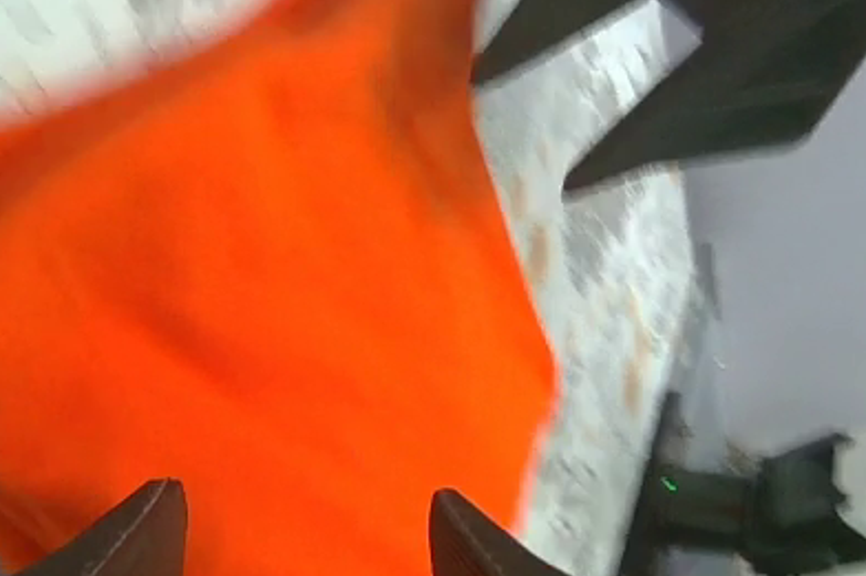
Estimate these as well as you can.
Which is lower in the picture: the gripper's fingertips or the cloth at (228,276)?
the gripper's fingertips
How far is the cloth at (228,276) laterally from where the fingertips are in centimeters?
left by 1.7
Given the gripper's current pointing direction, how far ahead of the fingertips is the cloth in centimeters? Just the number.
6.6
